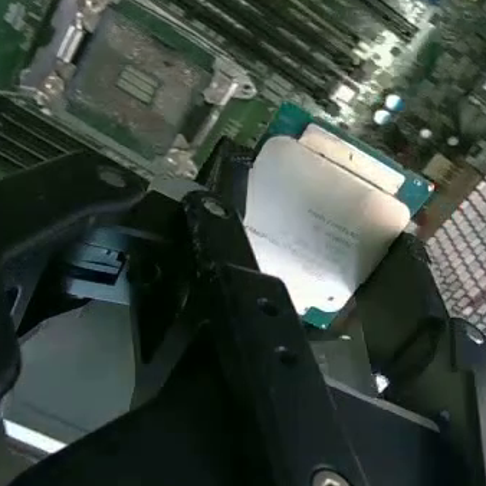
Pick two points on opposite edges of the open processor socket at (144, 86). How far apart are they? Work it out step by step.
True size ≈ 9.3 cm
Endpoints: (46, 28), (212, 127)
Size in pixels = √((212 − 46)² + (127 − 28)²) = 193 px
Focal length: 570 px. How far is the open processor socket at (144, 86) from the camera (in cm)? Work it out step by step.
Distance from the camera = focal length × true size ÷ size in pixels = 570 × 9.3 ÷ 193 = 27.5 cm
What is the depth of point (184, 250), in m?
0.106
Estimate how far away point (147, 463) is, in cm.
6.6
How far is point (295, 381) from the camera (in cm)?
7.7
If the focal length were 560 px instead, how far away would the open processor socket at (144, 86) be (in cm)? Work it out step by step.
Distance from the camera = focal length × true size ÷ size in pixels = 560 × 9.3 ÷ 193 = 27.0 cm
